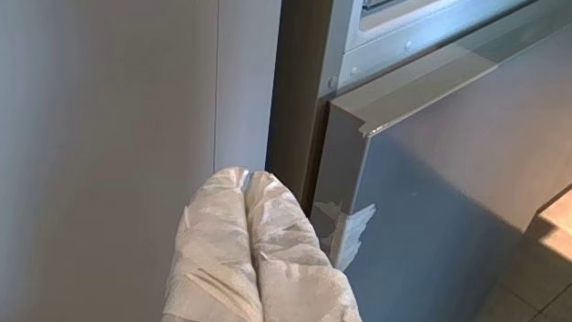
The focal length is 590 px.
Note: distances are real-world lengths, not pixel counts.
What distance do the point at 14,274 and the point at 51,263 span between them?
32 millimetres

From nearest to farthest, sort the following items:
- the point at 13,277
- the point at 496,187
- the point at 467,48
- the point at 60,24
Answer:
1. the point at 60,24
2. the point at 13,277
3. the point at 467,48
4. the point at 496,187

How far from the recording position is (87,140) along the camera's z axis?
0.414 m

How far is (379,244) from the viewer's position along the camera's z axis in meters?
0.688

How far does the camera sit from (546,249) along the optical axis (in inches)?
61.24

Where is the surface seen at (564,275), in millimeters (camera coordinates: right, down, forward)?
(643, 273, 1501)

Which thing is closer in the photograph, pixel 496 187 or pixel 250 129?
pixel 250 129

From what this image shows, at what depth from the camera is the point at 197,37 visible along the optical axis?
0.442 m

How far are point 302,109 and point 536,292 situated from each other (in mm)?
1092

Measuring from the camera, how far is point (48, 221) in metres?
0.425

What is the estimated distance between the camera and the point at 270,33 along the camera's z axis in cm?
50.0

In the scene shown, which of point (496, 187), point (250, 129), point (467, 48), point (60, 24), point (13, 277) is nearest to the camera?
point (60, 24)

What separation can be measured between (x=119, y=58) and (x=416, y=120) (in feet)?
0.974

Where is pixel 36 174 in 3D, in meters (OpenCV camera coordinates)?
(-0.175, 0.008, 0.396)

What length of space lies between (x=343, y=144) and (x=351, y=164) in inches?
0.77

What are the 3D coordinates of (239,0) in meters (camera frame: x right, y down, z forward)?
(-0.038, -0.118, 0.454)

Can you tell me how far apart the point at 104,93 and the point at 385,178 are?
0.303m

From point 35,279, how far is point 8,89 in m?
0.174

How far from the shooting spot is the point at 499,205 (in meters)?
0.951

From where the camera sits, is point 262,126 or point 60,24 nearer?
point 60,24

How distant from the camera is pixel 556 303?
4.709ft

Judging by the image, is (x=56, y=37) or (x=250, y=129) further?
(x=250, y=129)

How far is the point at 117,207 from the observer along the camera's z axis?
0.472 m
